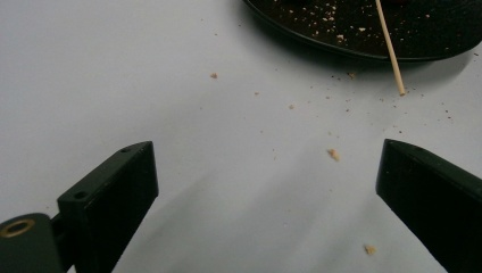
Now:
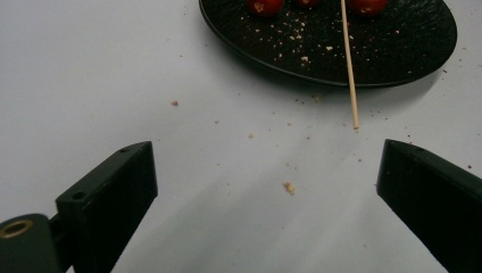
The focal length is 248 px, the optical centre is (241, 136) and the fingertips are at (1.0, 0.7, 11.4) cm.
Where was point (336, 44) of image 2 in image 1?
[369, 26]
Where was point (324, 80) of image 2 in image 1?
[364, 53]
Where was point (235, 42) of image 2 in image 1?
[273, 18]
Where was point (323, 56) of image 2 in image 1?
[357, 36]
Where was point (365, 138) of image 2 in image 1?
[403, 112]
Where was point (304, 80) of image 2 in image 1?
[344, 53]
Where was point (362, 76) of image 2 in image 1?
[399, 52]
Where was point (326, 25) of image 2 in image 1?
[356, 10]
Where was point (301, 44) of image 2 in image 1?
[334, 25]
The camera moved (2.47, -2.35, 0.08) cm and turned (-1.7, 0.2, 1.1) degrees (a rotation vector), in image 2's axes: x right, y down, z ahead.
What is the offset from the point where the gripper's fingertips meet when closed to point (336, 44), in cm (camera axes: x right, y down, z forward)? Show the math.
In image 1: (369, 26)
Lens distortion: small
With the camera's turn undone = (369, 26) rotated by (1.7, -0.2, -1.1) degrees = (367, 15)
Disparity in x = 367 - 336 = 31 px
Pixels from centre = 367 - 241 = 126 px
Depth = (focal length · move right - pixels from centre · move ahead) / disparity = (248 · 2.47 - 126 · 0.08) / 31 = (612.56 - 10.08) / 31 = 602.48 / 31 = 19.4 cm
Right of the camera = (x - centre x) · depth / focal length = (336 - 241) · 19.4 / 248 = 7.4 cm
Down from the camera = (y - centre y) · depth / focal length = (44 - 136) · 19.4 / 248 = -7.2 cm
From the fingertips = (right, down, depth) - fingertips = (7.4, -7.2, 19.4) - (1.0, 0.7, 11.4) = (6.4, -7.9, 8.0) cm
If I closed now, would that point be between the fingertips? no
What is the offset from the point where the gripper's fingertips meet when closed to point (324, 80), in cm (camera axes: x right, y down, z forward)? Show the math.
In image 1: (364, 53)
Lens distortion: small
With the camera's turn undone = (364, 53) rotated by (1.7, -0.2, -1.1) degrees = (363, 43)
Disparity in x = 363 - 324 = 39 px
Pixels from centre = 363 - 241 = 122 px
Depth = (focal length · move right - pixels from centre · move ahead) / disparity = (248 · 2.47 - 122 · 0.08) / 39 = (612.56 - 9.76) / 39 = 602.8 / 39 = 15.5 cm
Right of the camera = (x - centre x) · depth / focal length = (324 - 241) · 15.5 / 248 = 5.2 cm
Down from the camera = (y - centre y) · depth / focal length = (80 - 136) · 15.5 / 248 = -3.5 cm
From the fingertips = (right, down, depth) - fingertips = (5.2, -3.5, 15.5) - (1.0, 0.7, 11.4) = (4.2, -4.2, 4.1) cm
If I closed now, would that point be between the fingertips? no
